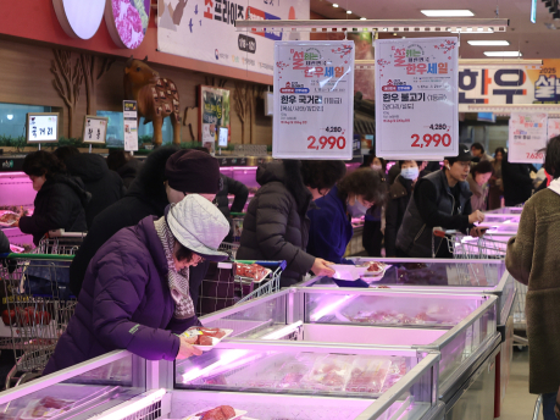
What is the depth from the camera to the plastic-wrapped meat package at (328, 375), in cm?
273.0
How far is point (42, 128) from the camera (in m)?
7.145
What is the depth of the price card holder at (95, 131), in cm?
753.5
